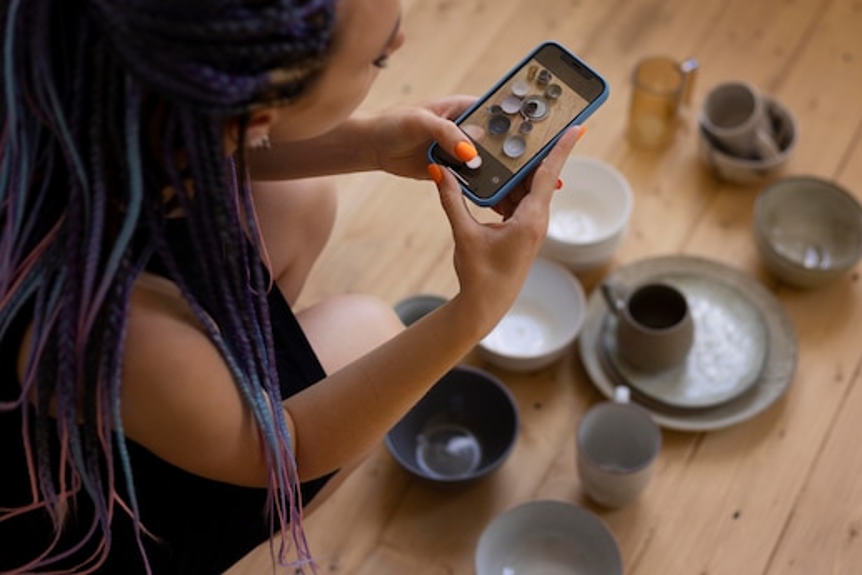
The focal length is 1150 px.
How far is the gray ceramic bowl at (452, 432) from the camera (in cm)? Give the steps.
Endpoints: (502, 383), (413, 475)
True size ≈ 15.6 cm
Apparent size = √((502 - 413)² + (475 - 383)²) = 128 px
Depth = focal length · true size / apparent size = 1150 · 15.6 / 128 = 140.2 cm
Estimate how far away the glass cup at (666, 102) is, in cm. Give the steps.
Endpoints: (658, 55), (658, 150)
True size ≈ 14.0 cm
Apparent size = 150 - 55 = 95 px
Depth = focal length · true size / apparent size = 1150 · 14.0 / 95 = 169.5 cm
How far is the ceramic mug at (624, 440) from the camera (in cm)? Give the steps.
Endpoints: (618, 386), (618, 508)
True size ≈ 14.4 cm
Apparent size = 508 - 386 = 122 px
Depth = focal length · true size / apparent size = 1150 · 14.4 / 122 = 135.7 cm
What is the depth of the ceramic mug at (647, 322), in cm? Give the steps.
Endpoints: (601, 285), (681, 362)
True size ≈ 13.8 cm
Apparent size = √((681 - 601)² + (362 - 285)²) = 111 px
Depth = focal length · true size / apparent size = 1150 · 13.8 / 111 = 143.0 cm
